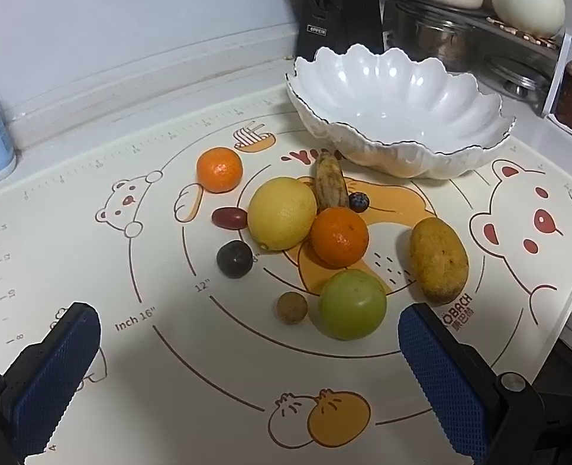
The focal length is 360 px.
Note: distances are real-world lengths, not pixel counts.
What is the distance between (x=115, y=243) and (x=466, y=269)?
30.0 cm

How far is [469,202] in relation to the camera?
360mm

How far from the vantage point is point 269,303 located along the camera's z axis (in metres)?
0.27

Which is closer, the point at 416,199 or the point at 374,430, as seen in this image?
the point at 374,430

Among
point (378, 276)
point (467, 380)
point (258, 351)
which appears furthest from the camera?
point (378, 276)

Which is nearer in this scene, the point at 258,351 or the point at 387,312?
the point at 258,351

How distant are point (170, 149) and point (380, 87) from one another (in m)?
0.31

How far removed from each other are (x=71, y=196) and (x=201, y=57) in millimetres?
313

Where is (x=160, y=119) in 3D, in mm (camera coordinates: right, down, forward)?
(-169, -152, 454)

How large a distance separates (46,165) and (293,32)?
481mm

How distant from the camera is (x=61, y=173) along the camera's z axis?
1.215 feet

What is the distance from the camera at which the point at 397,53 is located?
1.599 ft

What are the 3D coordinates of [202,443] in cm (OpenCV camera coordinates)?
(-4.9, 13.3, 19.6)

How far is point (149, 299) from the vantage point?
0.27m

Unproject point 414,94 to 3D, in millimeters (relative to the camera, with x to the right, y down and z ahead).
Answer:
(195, -198, 487)

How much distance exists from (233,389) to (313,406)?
5.4cm

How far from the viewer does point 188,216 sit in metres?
0.33

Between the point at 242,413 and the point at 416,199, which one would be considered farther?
the point at 416,199

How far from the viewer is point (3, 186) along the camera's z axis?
1.148 feet

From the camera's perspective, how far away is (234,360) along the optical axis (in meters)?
0.24

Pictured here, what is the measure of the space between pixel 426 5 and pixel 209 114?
0.48 meters

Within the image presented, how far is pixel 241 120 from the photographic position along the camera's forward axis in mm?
454

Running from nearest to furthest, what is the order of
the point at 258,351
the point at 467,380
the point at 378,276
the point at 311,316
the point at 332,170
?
the point at 467,380 → the point at 258,351 → the point at 311,316 → the point at 378,276 → the point at 332,170
